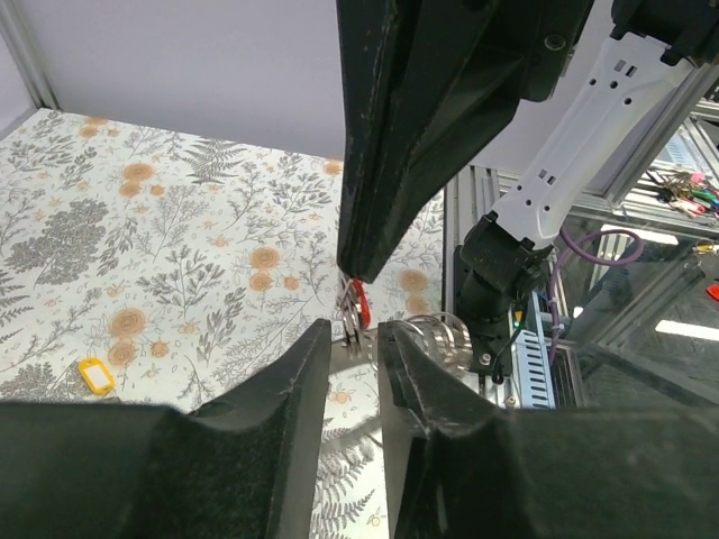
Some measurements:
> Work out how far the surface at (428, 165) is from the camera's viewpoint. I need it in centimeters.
Approximately 13.4 cm
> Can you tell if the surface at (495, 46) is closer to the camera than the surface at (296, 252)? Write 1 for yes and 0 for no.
1
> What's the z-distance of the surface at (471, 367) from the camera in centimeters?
Approximately 50.6 cm
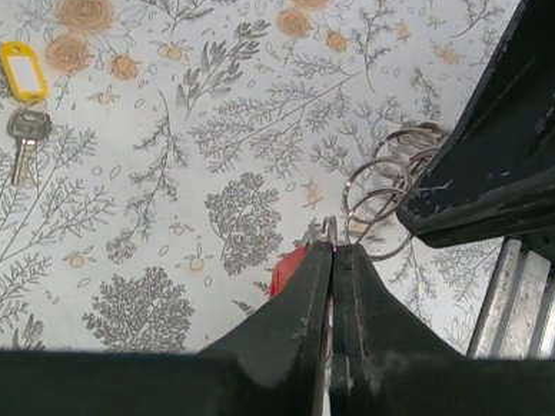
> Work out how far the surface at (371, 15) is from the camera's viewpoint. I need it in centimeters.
Approximately 48.5 cm
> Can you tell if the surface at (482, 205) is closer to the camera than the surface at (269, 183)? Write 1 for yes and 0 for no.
1
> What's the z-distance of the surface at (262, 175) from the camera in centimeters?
Approximately 40.7 cm
